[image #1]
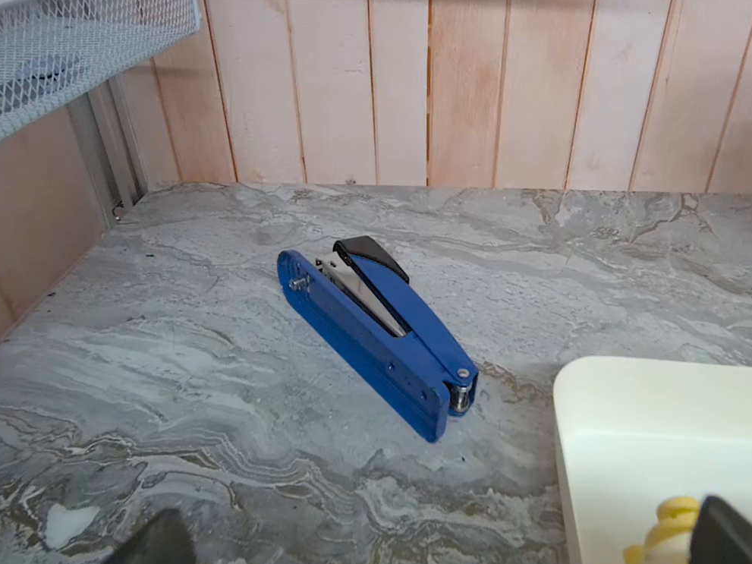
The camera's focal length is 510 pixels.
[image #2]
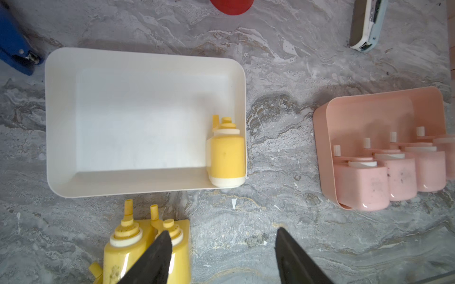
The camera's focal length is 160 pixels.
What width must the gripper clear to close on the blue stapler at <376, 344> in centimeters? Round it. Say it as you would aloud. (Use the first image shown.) five centimetres
